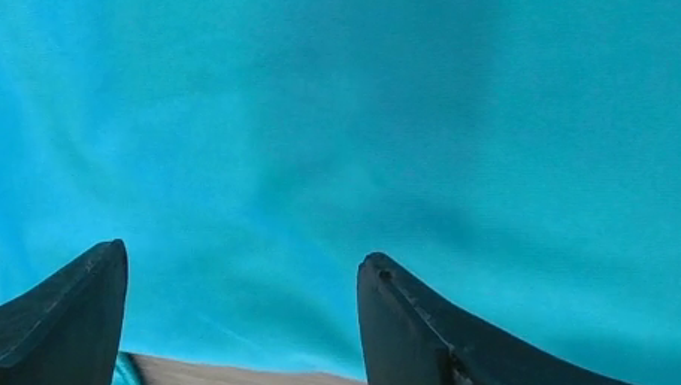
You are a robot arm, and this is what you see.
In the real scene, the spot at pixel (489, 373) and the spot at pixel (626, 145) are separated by 4.5 inches, point to point.
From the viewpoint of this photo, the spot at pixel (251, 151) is 8.2 inches away.
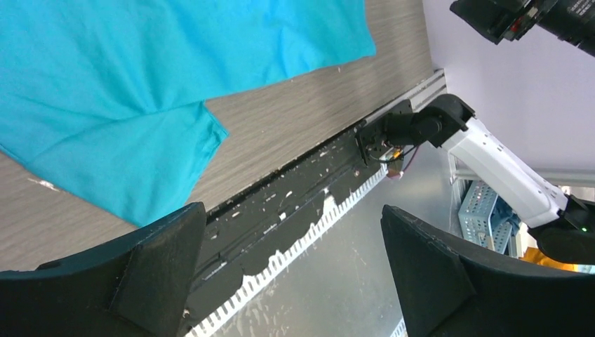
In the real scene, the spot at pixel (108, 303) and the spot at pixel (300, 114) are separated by 15.9 inches, point to point.
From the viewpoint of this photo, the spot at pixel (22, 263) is 10.0 inches away.
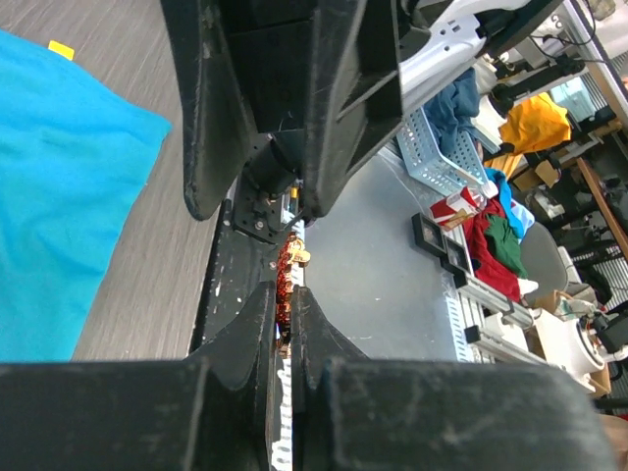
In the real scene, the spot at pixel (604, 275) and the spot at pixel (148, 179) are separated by 150.5 inches, point to point.
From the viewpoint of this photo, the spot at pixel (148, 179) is 18.8 inches away.
